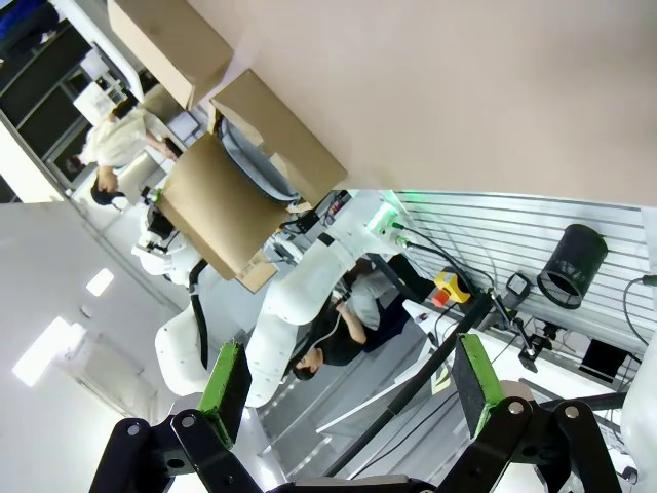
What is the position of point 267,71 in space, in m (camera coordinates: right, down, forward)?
(-0.092, -0.275, 0.513)

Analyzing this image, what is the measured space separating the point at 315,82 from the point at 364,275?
2610 mm

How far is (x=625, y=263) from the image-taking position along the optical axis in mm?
427

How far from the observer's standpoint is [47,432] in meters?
1.590

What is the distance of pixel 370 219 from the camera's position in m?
0.908

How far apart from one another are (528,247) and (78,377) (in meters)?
2.965

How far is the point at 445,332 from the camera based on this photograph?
102.4 centimetres

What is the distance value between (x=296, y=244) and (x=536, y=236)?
82.74 inches

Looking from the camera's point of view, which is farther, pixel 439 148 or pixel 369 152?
pixel 369 152

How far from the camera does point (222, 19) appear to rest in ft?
1.516

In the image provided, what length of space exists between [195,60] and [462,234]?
0.630 metres

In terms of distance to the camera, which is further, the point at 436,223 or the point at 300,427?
the point at 300,427

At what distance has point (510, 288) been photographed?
724 mm

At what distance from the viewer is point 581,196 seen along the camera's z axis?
261 mm

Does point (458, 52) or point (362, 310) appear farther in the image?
point (362, 310)

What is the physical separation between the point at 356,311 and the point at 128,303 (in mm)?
3205

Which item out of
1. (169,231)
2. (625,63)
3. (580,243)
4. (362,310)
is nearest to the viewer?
(625,63)

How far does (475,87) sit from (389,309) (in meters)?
2.994

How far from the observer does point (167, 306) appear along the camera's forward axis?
5673 millimetres

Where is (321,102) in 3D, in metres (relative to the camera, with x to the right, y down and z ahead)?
(-0.009, -0.207, 0.481)

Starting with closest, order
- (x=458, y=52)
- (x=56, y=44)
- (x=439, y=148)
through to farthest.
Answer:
(x=458, y=52), (x=439, y=148), (x=56, y=44)

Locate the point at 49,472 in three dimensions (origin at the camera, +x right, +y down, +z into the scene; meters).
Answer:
(-1.520, 1.191, 1.366)

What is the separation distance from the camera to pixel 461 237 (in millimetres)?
795
